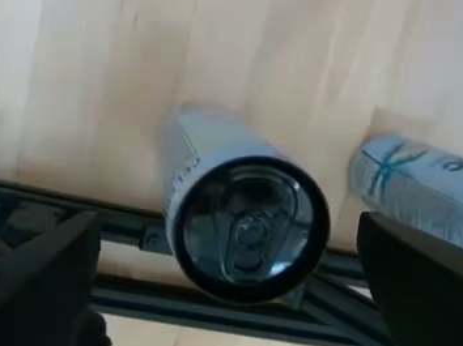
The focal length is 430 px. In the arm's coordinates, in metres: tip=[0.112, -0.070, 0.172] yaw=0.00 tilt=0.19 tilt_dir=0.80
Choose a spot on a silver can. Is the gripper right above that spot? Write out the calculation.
Silver can: at (247, 223)
Spot straight below the gripper: (202, 190)
Offset right in the image ≈ 0.017 m
Offset up in the image ≈ -0.013 m
Image right, in the arm's axes = (cos(yaw), sin(yaw)) = (cos(0.00), sin(0.00)) = (1.000, 0.000)
Image up, in the arm's axes = (-sin(yaw), cos(yaw)) = (0.000, 1.000)
Move = offset right × image right + offset up × image up = 0.017 × (1.000, 0.000) + (-0.013) × (0.000, 1.000) = (0.017, -0.013) m
Target = tip + move = (0.112, -0.070) + (0.017, -0.013) = (0.129, -0.083) m
Distance to move = √(0.017² + (-0.013)²) = 0.021 m
Lined up (within 0.02 m)? 0.021 ≥ 0.02, so no
